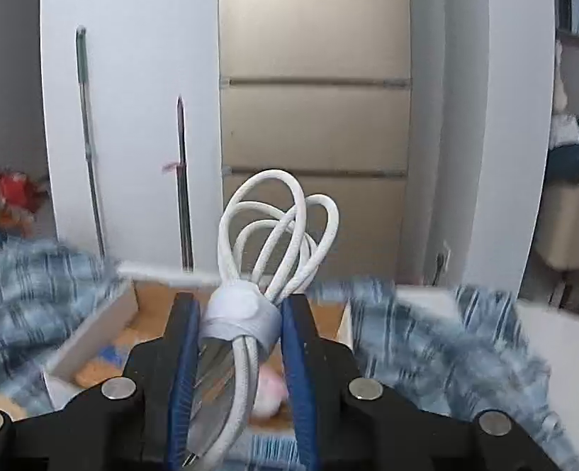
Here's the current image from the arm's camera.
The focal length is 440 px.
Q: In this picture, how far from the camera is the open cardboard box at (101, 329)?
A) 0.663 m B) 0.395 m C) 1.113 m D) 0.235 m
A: B
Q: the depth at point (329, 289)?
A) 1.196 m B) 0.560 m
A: B
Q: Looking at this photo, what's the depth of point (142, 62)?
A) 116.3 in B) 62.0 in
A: B
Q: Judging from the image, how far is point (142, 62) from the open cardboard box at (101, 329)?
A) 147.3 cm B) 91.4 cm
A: A
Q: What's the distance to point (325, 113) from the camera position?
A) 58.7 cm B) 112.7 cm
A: B
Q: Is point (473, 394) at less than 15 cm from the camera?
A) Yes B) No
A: B
